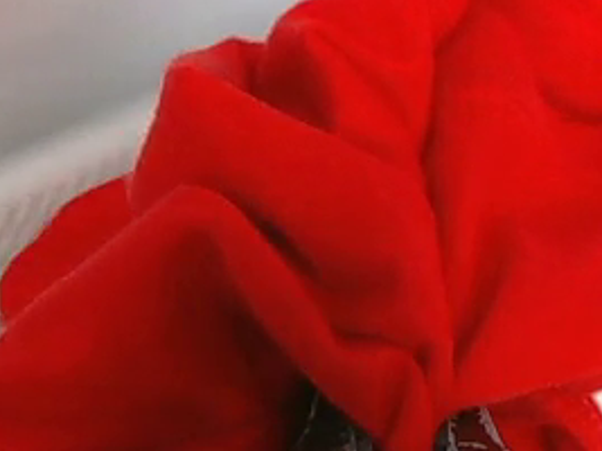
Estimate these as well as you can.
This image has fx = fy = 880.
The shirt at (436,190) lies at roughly 13 cm from the camera.
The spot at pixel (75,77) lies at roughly 45 cm from the camera.
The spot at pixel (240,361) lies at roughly 12 cm from the camera.
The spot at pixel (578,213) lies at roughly 13 cm from the camera.
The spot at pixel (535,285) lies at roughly 13 cm from the camera.
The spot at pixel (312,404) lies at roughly 12 cm from the camera.
